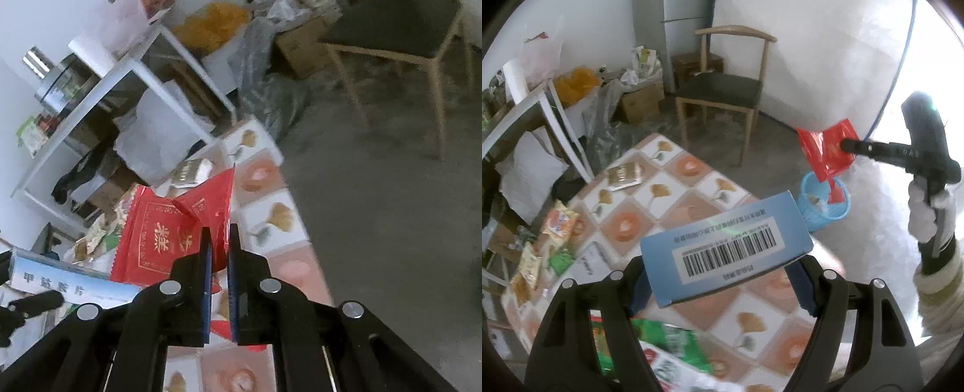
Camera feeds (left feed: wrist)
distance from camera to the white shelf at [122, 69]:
0.760 m
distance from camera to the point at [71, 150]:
1.664 m
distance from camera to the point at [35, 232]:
1.612 m
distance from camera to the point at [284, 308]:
0.075 m
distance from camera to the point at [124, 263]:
0.150 m
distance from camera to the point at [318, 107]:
1.170 m
